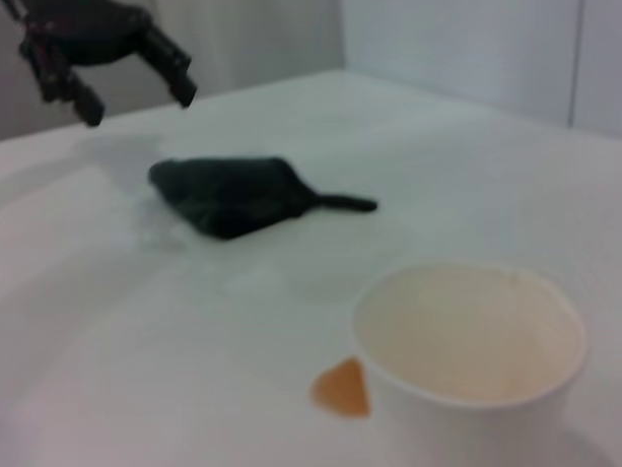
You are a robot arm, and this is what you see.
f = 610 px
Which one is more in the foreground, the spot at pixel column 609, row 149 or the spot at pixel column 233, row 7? the spot at pixel column 609, row 149
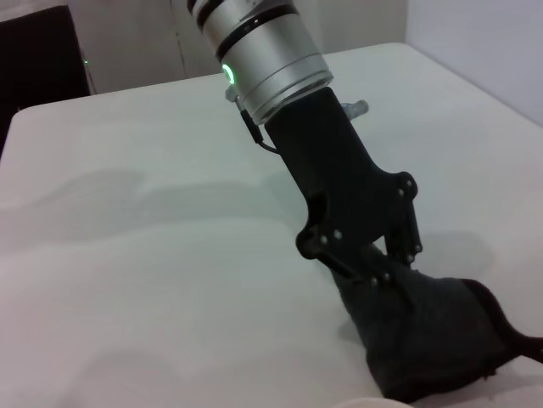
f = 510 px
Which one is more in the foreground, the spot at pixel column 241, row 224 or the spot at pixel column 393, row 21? the spot at pixel column 241, row 224
